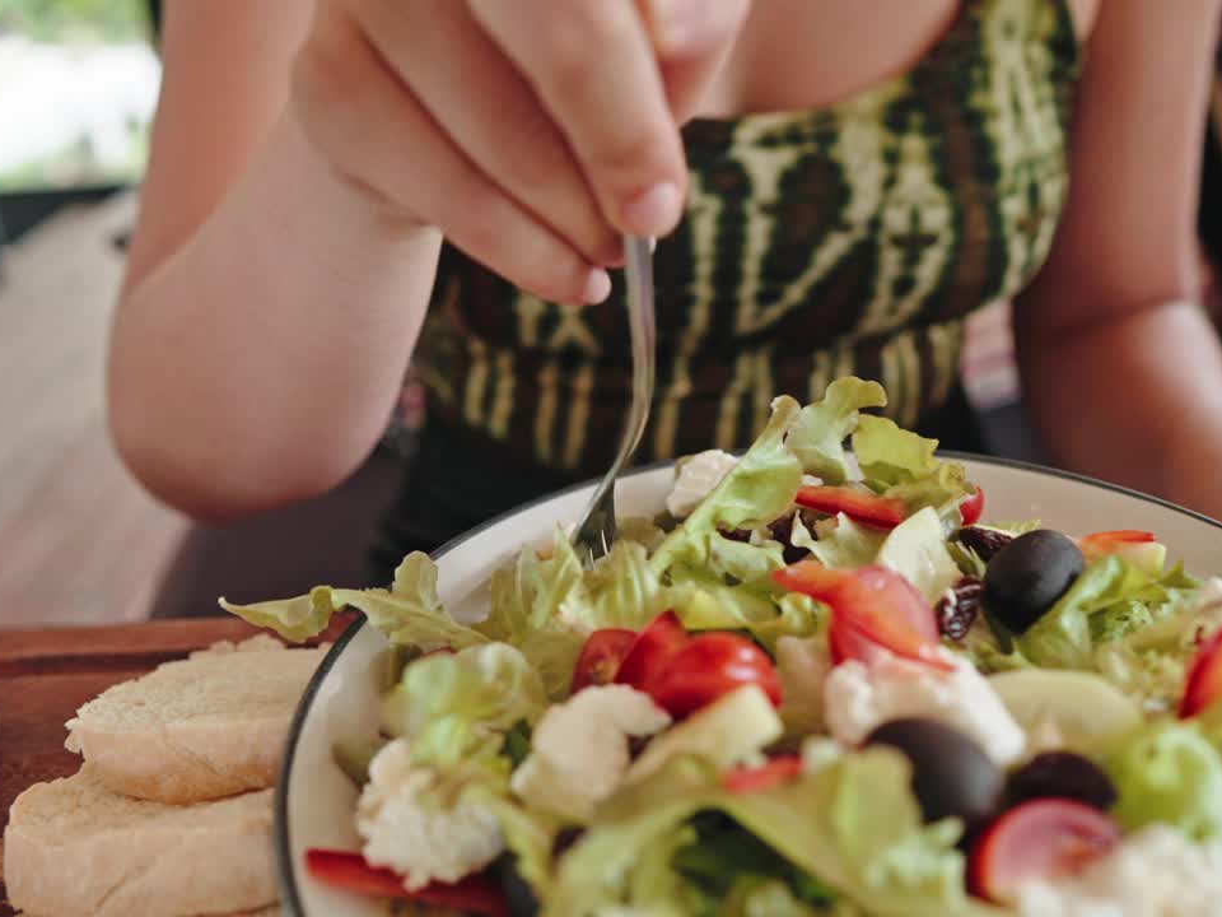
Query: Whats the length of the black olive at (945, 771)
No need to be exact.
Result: 1 in
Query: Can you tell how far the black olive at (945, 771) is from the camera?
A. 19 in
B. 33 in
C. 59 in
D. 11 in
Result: D
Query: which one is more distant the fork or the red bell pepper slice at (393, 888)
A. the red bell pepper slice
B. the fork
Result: B
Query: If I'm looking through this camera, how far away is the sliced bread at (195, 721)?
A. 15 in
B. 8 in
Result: A
